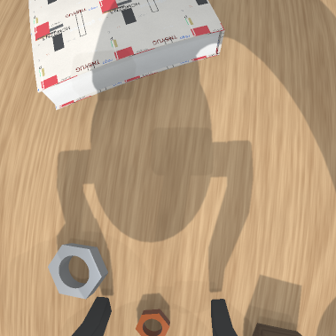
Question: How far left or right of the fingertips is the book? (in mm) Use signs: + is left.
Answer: +31

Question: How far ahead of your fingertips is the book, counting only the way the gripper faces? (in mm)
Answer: 58

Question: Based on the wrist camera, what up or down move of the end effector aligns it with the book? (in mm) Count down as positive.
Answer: -172

